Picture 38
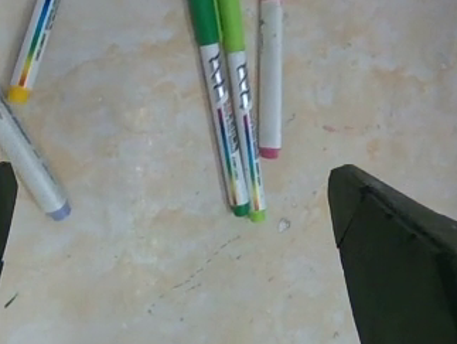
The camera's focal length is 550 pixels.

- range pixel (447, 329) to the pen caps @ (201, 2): 23 centimetres
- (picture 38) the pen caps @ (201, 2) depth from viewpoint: 29 centimetres
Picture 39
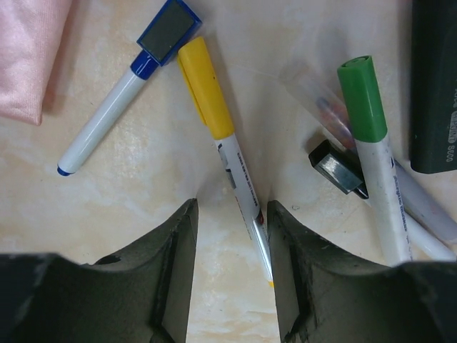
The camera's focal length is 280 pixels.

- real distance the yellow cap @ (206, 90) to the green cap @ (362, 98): 6 centimetres
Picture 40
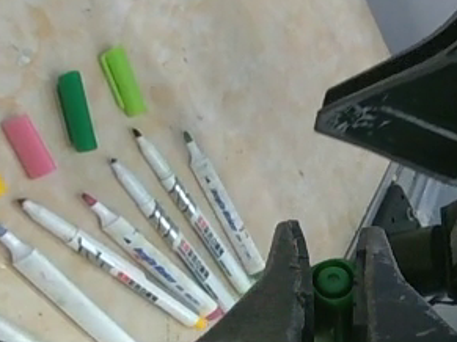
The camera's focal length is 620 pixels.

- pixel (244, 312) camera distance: 9 centimetres
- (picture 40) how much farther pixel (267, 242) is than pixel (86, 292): 12 centimetres
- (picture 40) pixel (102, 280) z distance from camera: 33 centimetres
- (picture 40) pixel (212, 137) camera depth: 43 centimetres
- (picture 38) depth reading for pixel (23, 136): 26 centimetres
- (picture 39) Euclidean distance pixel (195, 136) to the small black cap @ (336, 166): 7 centimetres
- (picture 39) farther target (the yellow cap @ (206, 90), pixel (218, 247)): pixel (218, 247)
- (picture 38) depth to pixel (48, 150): 27 centimetres
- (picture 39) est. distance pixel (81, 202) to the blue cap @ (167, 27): 11 centimetres
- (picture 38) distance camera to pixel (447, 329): 9 centimetres
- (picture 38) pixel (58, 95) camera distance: 26 centimetres
